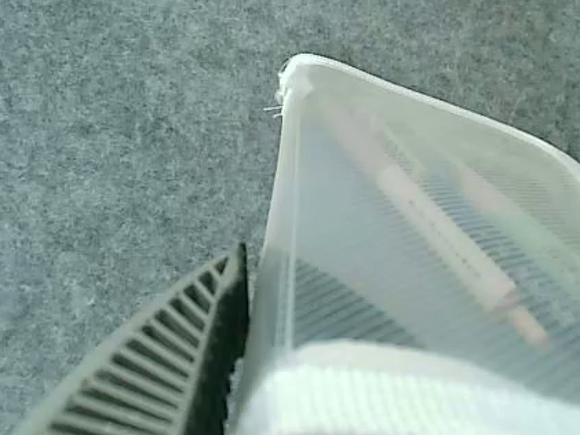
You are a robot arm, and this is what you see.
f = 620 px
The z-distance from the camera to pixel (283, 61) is 25.5 centimeters.
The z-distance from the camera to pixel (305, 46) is 25.6 centimeters.
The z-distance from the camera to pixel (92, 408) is 8.1 centimeters.
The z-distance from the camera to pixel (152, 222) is 25.2 centimeters.
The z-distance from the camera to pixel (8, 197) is 25.0 centimeters.
